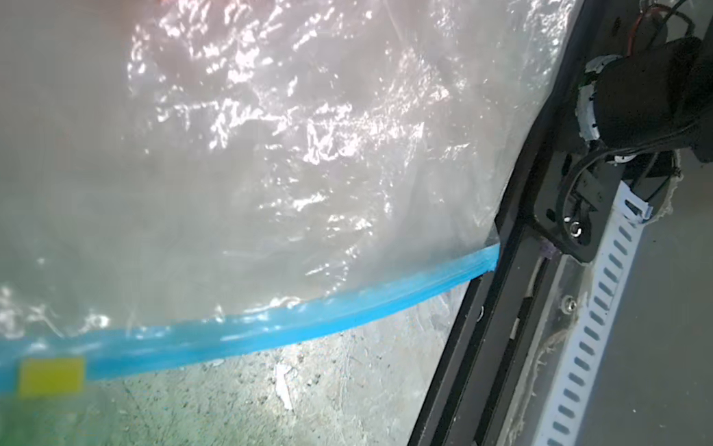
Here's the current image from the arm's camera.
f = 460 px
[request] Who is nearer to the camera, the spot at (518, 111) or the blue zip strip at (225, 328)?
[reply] The blue zip strip at (225, 328).
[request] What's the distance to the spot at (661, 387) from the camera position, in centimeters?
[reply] 35.2 cm.
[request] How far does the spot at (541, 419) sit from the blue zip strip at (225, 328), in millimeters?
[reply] 212 mm.
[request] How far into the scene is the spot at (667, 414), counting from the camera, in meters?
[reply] 0.354 m.
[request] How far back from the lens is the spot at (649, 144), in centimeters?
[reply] 27.7 cm.
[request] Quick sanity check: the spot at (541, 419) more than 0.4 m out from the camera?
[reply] No.
